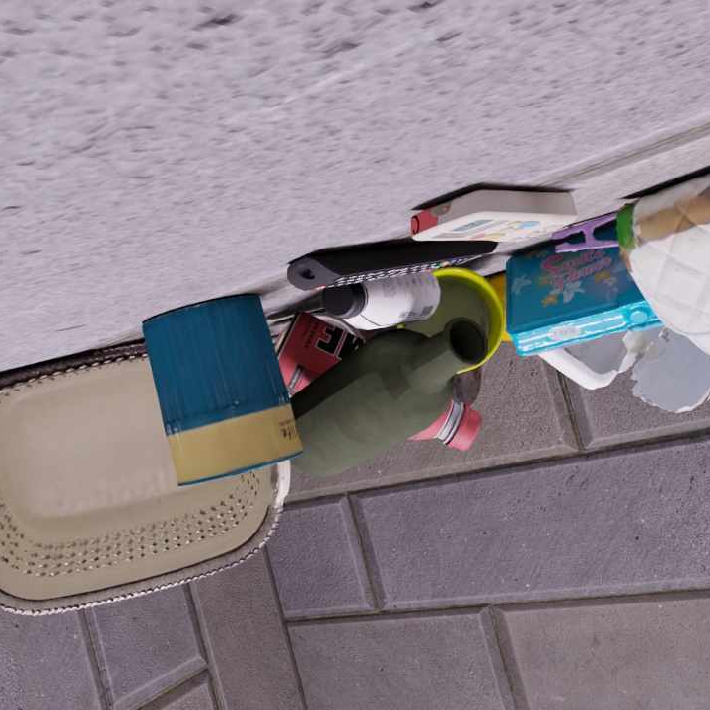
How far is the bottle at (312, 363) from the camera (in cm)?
74.6
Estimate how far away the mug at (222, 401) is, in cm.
59.2
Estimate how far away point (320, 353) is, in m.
0.788
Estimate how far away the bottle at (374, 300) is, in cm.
57.1
